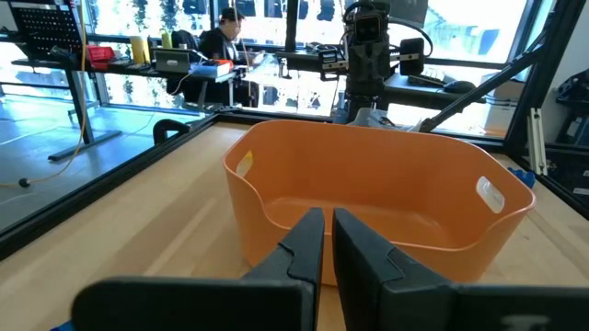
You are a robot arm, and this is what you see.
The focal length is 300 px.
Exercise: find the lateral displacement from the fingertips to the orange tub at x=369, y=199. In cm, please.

right: 9

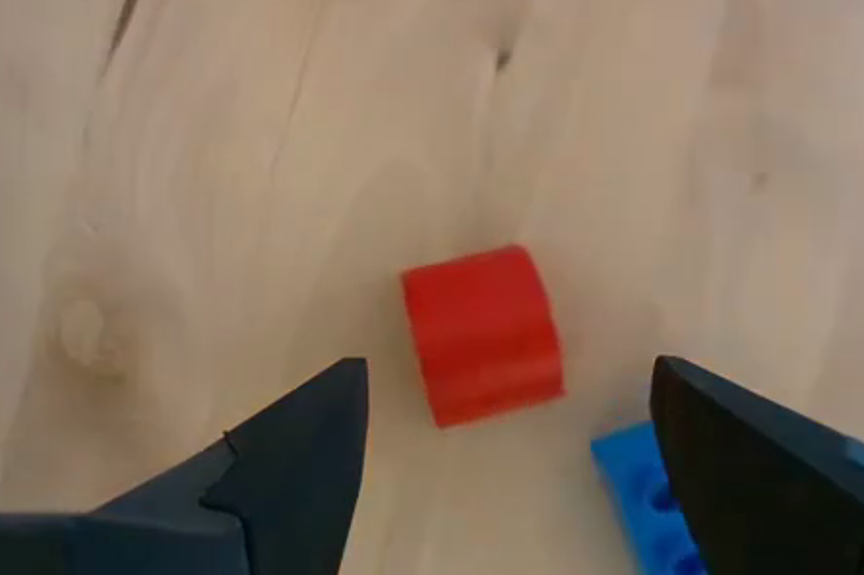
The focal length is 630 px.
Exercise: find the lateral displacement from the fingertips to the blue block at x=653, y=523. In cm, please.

right: 4

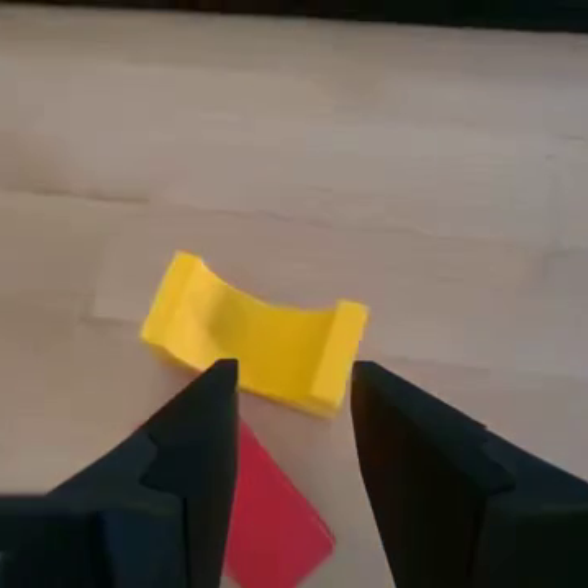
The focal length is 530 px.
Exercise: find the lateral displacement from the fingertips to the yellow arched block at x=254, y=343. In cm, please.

left: 1

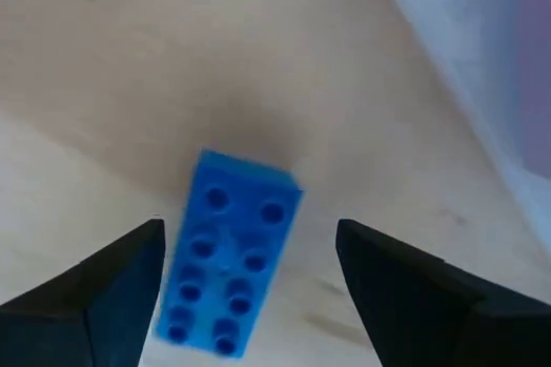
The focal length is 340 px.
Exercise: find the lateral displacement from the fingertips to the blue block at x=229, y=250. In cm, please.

left: 1

